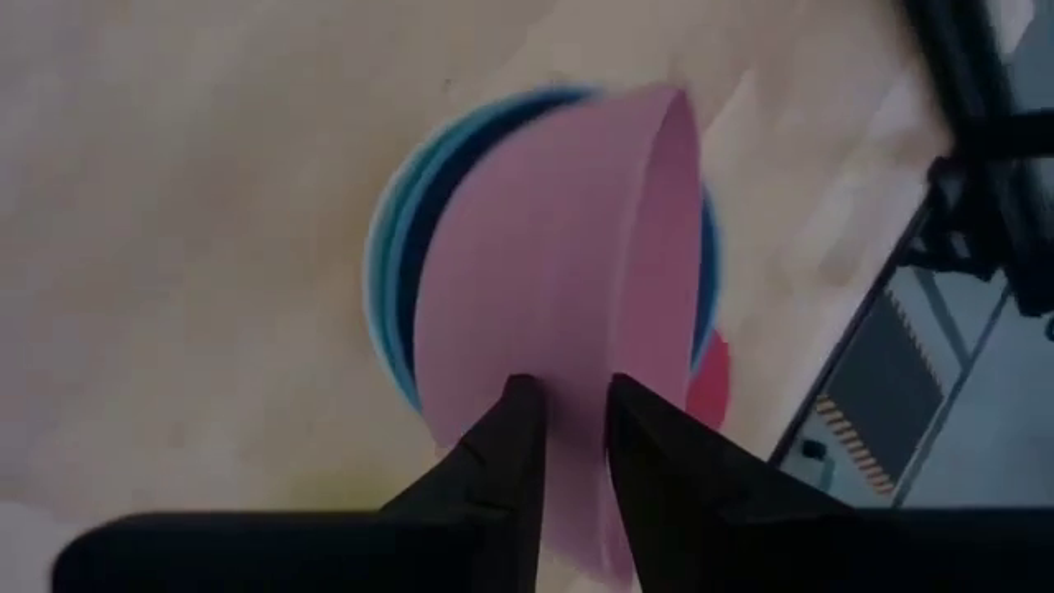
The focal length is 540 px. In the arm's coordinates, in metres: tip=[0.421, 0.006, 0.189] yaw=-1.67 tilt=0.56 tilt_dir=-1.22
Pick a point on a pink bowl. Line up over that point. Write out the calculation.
Pink bowl: pixel (562, 274)
Going straight down, the gripper lands at: (580, 394)
Error right in the picture ≈ 0.002 m
Error up in the picture ≈ 0.023 m
Picture right, in the arm's axes = (cos(yaw), sin(yaw)) = (cos(-1.67), sin(-1.67)) = (-0.099, -0.995)
Picture up, in the arm's axes = (-sin(yaw), cos(yaw)) = (0.995, -0.099)
Move = error right × picture right + error up × picture up = 0.002 × (-0.099, -0.995) + 0.023 × (0.995, -0.099) = (0.023, -0.004) m
Goal = tip + move = (0.421, 0.006) + (0.023, -0.004) = (0.444, 0.002) m
Length of the move = √(0.023² + (-0.004)²) = 0.023 m
Lined up before the move (within 0.02 m)? 0.023 ≥ 0.02, so no
